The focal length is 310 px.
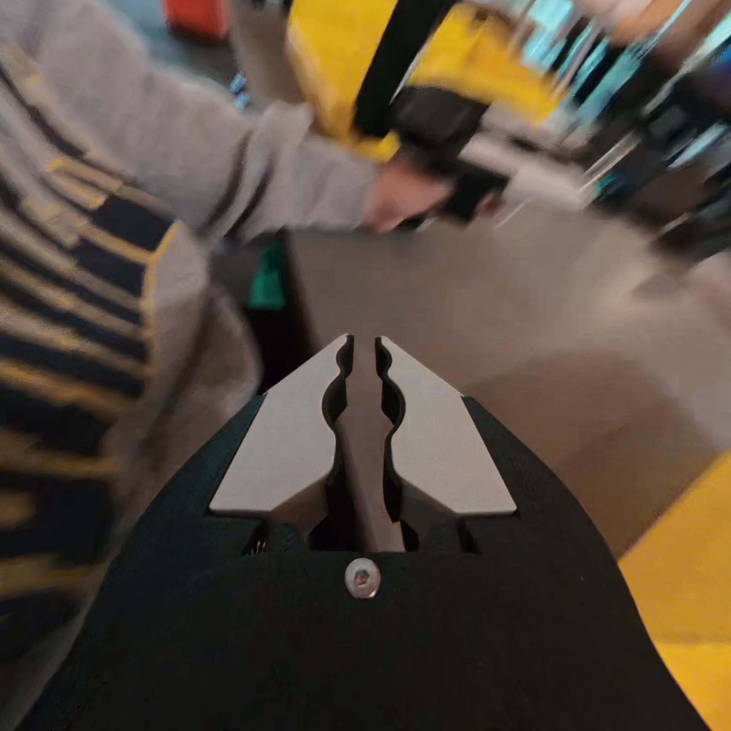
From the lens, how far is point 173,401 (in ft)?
0.685

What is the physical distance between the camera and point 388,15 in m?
0.412

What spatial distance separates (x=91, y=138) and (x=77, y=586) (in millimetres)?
256

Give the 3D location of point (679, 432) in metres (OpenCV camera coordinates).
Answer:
(0.296, 0.063, 0.289)

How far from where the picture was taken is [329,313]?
9.77 inches

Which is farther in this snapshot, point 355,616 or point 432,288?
point 432,288

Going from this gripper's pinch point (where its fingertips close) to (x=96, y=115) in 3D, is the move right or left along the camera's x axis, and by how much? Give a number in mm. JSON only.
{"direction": "left", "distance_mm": 175}

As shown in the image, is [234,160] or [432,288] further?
[432,288]

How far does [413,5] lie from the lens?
6.96 inches

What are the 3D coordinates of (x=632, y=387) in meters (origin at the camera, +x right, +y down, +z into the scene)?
(0.263, 0.022, 0.303)

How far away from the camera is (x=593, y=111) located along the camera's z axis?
86.11 inches

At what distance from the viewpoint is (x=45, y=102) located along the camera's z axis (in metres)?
0.175

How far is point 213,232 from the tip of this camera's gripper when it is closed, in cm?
20.5

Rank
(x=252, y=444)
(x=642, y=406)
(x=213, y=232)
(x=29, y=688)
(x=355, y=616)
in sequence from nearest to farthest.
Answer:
1. (x=355, y=616)
2. (x=252, y=444)
3. (x=29, y=688)
4. (x=213, y=232)
5. (x=642, y=406)

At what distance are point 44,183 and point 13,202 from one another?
0.025 metres

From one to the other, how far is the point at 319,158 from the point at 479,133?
0.129 m

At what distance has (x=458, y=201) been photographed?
0.813 feet

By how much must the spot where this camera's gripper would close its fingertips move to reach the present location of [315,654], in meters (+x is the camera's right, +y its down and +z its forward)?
(-0.007, 0.053, -0.111)

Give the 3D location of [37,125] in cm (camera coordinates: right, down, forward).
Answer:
(-17.9, -13.1, 16.7)

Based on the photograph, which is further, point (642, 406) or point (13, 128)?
point (642, 406)

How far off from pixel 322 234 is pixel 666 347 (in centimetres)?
40.6

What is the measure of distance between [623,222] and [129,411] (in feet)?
2.265

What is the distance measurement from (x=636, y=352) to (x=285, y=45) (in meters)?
0.663

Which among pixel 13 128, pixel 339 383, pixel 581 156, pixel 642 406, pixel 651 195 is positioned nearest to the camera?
pixel 339 383

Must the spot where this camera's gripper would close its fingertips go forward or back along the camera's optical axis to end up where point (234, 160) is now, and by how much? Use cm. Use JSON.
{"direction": "forward", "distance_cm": 8.9}

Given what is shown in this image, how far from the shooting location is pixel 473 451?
0.254 feet

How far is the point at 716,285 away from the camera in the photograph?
47.4 cm
